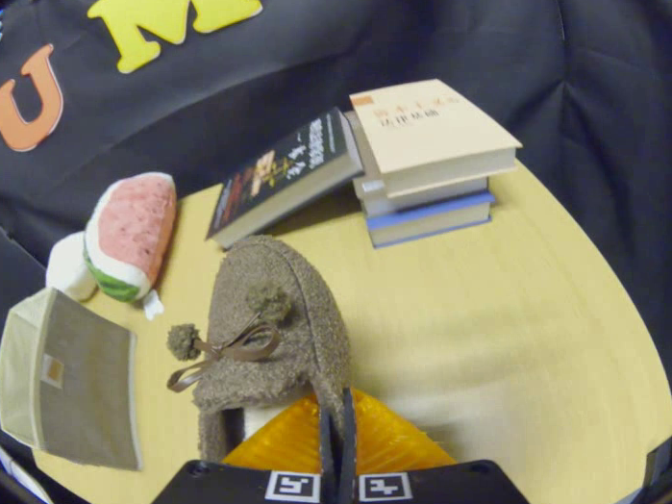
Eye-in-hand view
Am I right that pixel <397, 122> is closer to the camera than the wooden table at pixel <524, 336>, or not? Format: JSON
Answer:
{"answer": false}
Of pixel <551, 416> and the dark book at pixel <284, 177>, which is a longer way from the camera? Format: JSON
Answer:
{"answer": "dark book at pixel <284, 177>"}
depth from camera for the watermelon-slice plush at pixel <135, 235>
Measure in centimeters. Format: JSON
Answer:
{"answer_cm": 42.9}
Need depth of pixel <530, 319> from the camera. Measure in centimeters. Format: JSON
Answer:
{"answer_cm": 27.1}
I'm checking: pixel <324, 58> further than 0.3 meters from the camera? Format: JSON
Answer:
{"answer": true}
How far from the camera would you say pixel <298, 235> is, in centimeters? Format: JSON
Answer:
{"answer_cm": 46.2}
